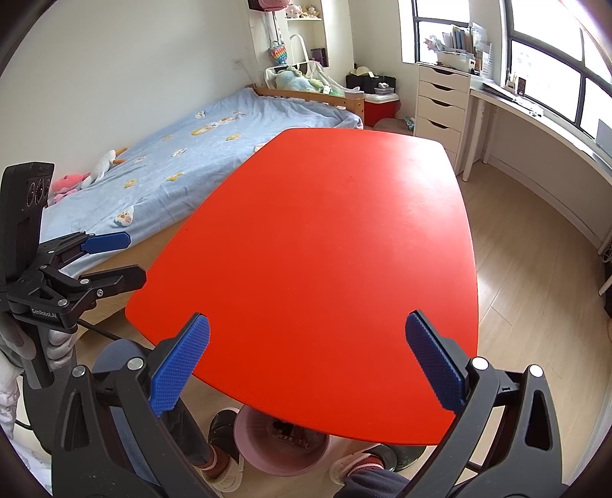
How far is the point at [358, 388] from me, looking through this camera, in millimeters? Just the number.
211

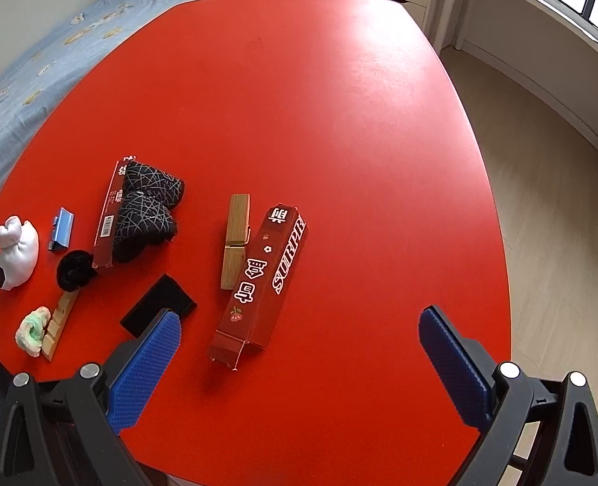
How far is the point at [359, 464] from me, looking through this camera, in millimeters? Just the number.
112

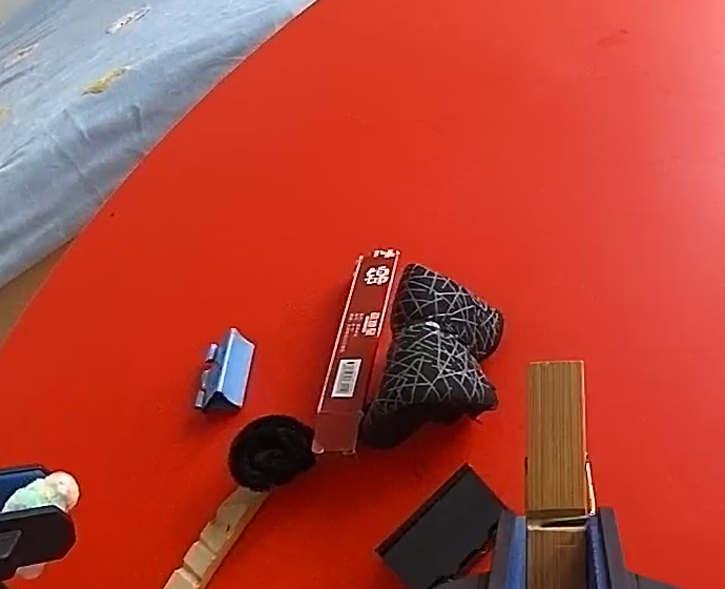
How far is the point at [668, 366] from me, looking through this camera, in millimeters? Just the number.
210

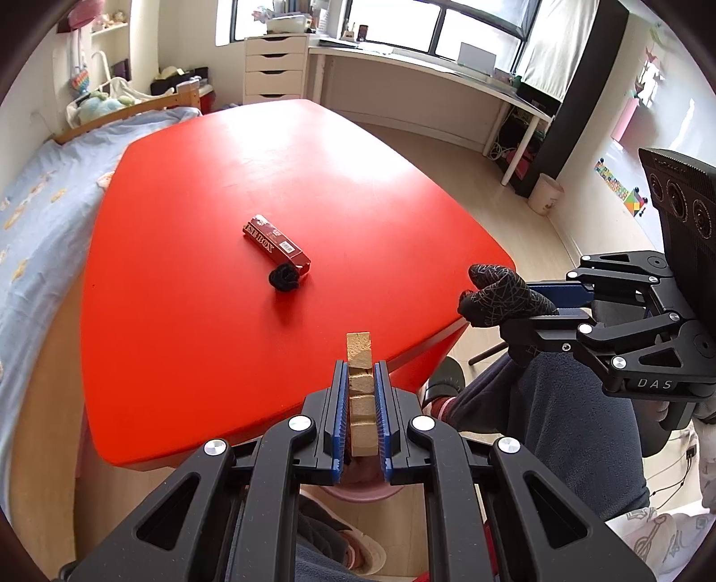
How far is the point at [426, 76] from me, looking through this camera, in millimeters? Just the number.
1401

